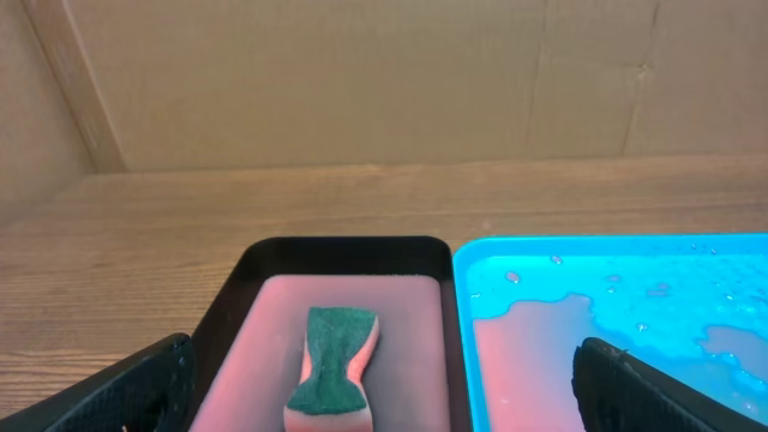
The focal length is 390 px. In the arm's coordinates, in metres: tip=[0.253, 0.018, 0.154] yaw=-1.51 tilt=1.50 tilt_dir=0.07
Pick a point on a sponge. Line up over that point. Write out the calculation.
Sponge: pixel (327, 408)
Where the gripper would land: below the image
Error right in the image ≈ -0.040 m
Error up in the image ≈ 0.078 m
Image right, in the arm's axes = (cos(yaw), sin(yaw)) = (cos(-1.51), sin(-1.51)) = (0.061, -0.998)
Image up, in the arm's axes = (-sin(yaw), cos(yaw)) = (0.998, 0.061)
Move = error right · image right + error up · image up = -0.040 · (0.061, -0.998) + 0.078 · (0.998, 0.061) = (0.075, 0.045) m
New position = tip + move = (0.253, 0.018) + (0.075, 0.045) = (0.328, 0.063) m
Length of the move = √(0.075² + 0.045²) = 0.087 m
Lined up before moving (within 0.02 m)? 0.087 ≥ 0.02, so no
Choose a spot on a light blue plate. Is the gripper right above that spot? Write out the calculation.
Light blue plate: pixel (670, 289)
Where the gripper would land: below the image
Error right in the image ≈ 0.242 m
Error up in the image ≈ 0.196 m
Image right, in the arm's axes = (cos(yaw), sin(yaw)) = (cos(-1.51), sin(-1.51)) = (0.061, -0.998)
Image up, in the arm's axes = (-sin(yaw), cos(yaw)) = (0.998, 0.061)
Move = error right · image right + error up · image up = 0.242 · (0.061, -0.998) + 0.196 · (0.998, 0.061) = (0.210, -0.230) m
New position = tip + move = (0.253, 0.018) + (0.210, -0.230) = (0.463, -0.212) m
Length of the move = √(0.210² + (-0.230)²) = 0.311 m
Lined up (within 0.02 m)? 0.311 ≥ 0.02, so no
